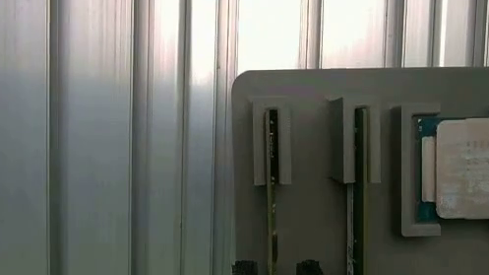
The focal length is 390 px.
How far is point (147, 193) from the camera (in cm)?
18.4
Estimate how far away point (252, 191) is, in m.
0.176
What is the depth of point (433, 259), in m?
0.178
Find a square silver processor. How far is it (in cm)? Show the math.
Location: (482, 159)
Endpoints: (483, 118), (483, 218)
Size in the image = 218 - 118 = 100 px
Physical size: about 4.3 cm
Distance from the camera = focal length * physical size / size in the image = 390 * 4.3 / 100 = 16.8 cm
